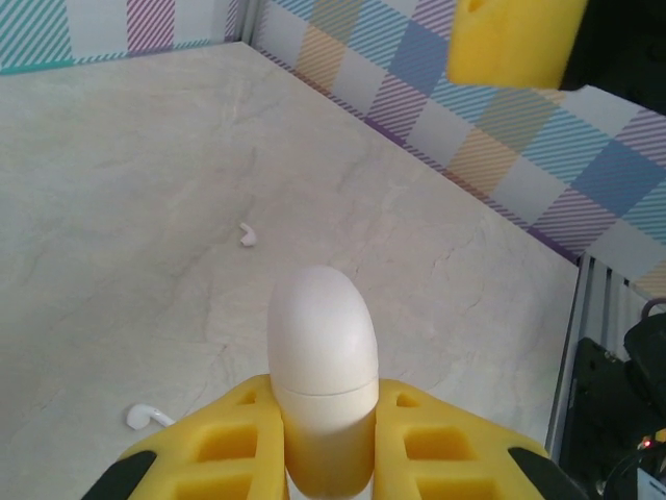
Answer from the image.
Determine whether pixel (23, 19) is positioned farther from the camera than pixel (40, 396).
yes

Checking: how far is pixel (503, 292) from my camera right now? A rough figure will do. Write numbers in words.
twenty inches

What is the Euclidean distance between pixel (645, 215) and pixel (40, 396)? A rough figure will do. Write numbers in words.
thirty inches

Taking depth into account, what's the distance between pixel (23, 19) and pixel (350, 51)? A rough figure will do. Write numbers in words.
nineteen inches

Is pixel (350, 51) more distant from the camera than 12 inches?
yes

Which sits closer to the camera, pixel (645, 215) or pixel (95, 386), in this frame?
pixel (95, 386)

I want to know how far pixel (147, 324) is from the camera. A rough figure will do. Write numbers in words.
thirteen inches

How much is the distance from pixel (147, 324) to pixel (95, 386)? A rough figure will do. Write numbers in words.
two inches

